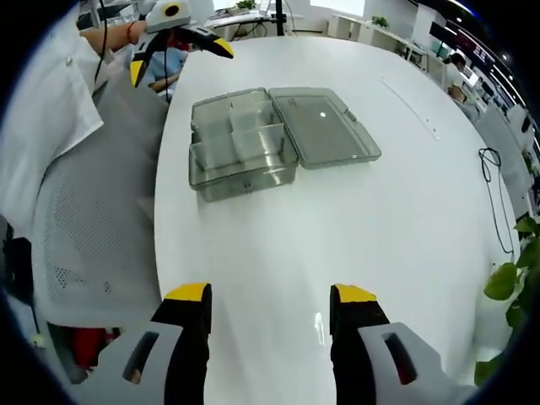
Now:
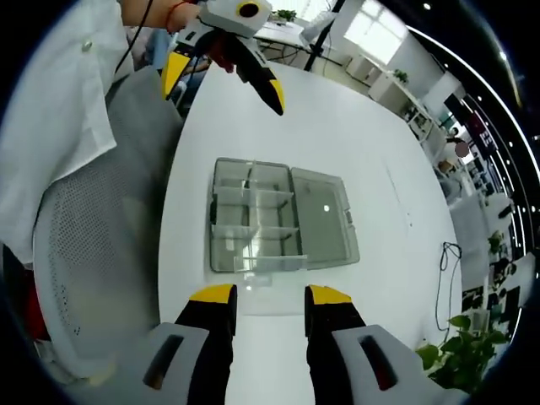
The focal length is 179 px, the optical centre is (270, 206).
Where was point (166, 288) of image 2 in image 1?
[161, 239]
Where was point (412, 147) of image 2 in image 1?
[411, 71]
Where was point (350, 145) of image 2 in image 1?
[338, 72]
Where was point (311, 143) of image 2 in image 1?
[294, 77]
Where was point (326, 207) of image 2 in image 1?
[323, 114]
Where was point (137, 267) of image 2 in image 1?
[134, 225]
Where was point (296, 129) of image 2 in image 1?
[275, 72]
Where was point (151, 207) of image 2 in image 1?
[147, 172]
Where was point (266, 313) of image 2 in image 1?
[276, 244]
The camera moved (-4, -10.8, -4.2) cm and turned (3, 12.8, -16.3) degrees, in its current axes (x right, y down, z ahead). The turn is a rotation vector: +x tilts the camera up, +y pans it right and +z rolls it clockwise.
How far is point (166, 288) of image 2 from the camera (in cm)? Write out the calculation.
Match in image 1: (161, 239)
Lens distortion: too large to triangulate
Depth ~ 19.6 cm
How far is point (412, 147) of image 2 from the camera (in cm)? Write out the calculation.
Match in image 1: (411, 71)
Lens distortion: too large to triangulate
Depth ~ 67.5 cm
